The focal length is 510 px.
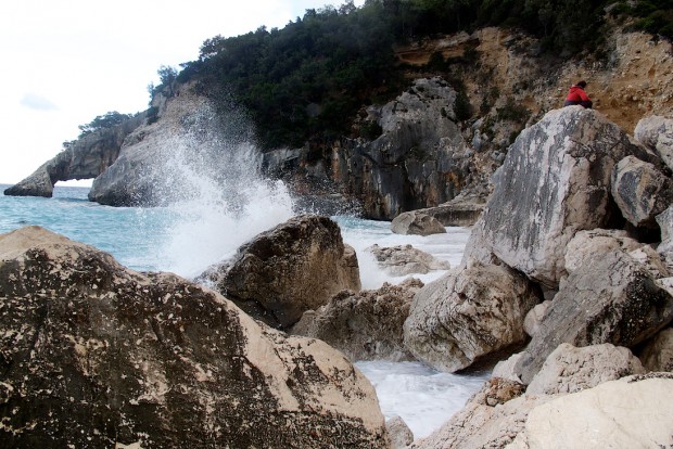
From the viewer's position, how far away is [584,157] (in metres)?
5.30

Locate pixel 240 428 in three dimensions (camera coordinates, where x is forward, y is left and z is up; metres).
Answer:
(1.68, 0.31, -0.67)

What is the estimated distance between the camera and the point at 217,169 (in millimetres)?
38469

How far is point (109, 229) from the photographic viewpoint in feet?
65.8

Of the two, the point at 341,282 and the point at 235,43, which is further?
the point at 235,43

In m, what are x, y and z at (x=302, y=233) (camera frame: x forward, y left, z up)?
(6.68, 0.44, -0.12)

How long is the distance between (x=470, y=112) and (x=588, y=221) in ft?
93.0

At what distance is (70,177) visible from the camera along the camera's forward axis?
166 feet

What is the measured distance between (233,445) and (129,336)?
1.59ft

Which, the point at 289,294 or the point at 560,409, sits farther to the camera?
the point at 289,294

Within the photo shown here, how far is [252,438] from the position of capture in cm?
168

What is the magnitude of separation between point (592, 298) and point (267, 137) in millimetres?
33667

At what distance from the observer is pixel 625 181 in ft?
16.3

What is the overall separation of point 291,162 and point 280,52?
1172 cm

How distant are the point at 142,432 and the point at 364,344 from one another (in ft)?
13.6

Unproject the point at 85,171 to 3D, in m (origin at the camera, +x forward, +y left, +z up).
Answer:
(49.66, 24.28, 5.09)

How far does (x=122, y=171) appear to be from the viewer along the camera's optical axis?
42.1m

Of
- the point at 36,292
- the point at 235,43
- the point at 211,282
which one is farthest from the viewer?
the point at 235,43

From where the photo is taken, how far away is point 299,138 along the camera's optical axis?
34.7 meters

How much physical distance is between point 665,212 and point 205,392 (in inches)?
182

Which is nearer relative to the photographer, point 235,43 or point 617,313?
point 617,313

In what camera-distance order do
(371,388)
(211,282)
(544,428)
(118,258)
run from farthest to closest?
(118,258)
(211,282)
(371,388)
(544,428)

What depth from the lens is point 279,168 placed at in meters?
34.7
